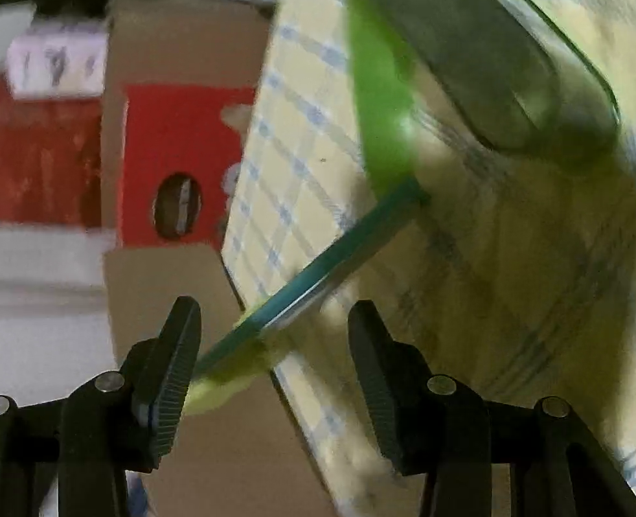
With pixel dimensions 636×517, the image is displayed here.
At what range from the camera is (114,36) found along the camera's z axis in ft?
1.359

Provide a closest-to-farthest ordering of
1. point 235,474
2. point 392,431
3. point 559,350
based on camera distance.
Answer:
point 392,431 < point 559,350 < point 235,474

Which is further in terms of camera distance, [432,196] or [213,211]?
[213,211]

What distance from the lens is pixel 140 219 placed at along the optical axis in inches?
20.94

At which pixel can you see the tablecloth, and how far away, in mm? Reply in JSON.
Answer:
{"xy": [605, 293], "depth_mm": 84}

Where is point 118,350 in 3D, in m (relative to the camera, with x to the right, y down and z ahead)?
(-0.123, 0.062, 0.224)

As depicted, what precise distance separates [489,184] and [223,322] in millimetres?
208

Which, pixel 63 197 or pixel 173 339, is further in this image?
pixel 63 197

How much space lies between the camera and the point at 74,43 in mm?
429

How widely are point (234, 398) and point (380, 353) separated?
0.166m

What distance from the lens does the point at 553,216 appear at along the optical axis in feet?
0.314

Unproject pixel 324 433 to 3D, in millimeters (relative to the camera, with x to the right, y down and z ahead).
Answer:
(6, 101, 215)

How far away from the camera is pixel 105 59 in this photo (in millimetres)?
431

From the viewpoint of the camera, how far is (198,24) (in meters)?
0.463

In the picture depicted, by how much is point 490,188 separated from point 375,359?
0.063 metres

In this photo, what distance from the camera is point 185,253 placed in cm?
30.4

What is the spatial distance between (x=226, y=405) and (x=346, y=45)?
208 mm

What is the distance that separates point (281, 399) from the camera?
244mm

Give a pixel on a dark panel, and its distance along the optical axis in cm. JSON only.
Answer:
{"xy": [465, 32], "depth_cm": 6.8}
